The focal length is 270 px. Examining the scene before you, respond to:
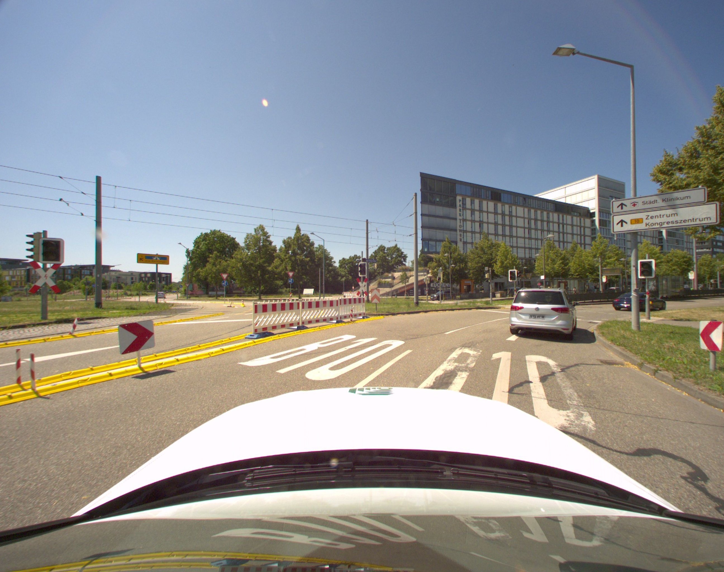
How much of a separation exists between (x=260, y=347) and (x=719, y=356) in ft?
32.9

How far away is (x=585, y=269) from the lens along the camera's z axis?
154 ft

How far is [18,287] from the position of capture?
49.7 m

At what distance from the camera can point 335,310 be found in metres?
18.4

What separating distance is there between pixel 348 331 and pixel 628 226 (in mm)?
10952

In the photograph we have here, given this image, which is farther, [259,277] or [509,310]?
[259,277]

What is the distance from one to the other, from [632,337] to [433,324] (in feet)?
20.1

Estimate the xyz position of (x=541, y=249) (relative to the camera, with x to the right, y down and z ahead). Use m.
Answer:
(50.99, -10.05, 79.34)

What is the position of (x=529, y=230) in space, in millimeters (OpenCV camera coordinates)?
(46308, -15109, 77364)

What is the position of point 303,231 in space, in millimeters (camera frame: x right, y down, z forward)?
(-10981, -9068, 46990)

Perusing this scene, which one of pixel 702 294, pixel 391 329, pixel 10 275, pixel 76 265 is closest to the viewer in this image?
pixel 391 329

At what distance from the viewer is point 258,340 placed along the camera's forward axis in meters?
8.66

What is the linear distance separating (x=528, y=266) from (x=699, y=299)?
779 inches

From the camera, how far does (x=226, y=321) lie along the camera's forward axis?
1132 cm

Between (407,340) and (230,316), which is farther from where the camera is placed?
(230,316)

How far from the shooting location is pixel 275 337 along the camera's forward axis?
25.9 feet

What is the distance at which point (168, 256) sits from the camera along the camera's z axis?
2231 cm

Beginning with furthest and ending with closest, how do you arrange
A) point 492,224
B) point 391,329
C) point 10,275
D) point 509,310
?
point 492,224, point 10,275, point 391,329, point 509,310

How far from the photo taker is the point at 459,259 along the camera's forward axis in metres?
48.5

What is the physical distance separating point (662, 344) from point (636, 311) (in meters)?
18.0

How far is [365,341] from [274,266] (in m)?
43.0

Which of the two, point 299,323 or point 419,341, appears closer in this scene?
point 419,341

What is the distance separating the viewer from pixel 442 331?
9844mm
